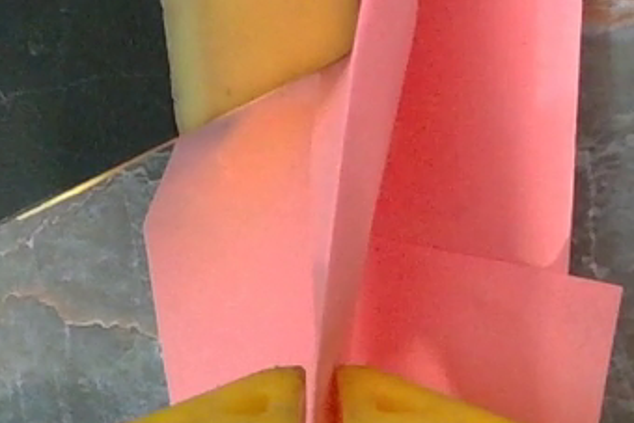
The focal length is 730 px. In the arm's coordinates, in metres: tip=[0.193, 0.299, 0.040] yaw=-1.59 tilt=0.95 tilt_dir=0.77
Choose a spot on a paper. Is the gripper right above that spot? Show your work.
Paper: at (482, 60)
Spot straight below the gripper: (429, 379)
Offset right in the picture ≈ 0.011 m
Offset up in the picture ≈ 0.047 m
Picture right, in the arm's axes = (cos(yaw), sin(yaw)) = (cos(-1.59), sin(-1.59)) = (-0.019, -1.000)
Picture up, in the arm's axes = (-sin(yaw), cos(yaw)) = (1.000, -0.019)
Move = offset right × picture right + offset up × picture up = 0.011 × (-0.019, -1.000) + 0.047 × (1.000, -0.019) = (0.047, -0.012) m
New position = tip + move = (0.193, 0.299) + (0.047, -0.012) = (0.240, 0.287) m
Distance to move = √(0.047² + (-0.012)²) = 0.049 m
Lined up (within 0.02 m)? 0.049 ≥ 0.02, so no
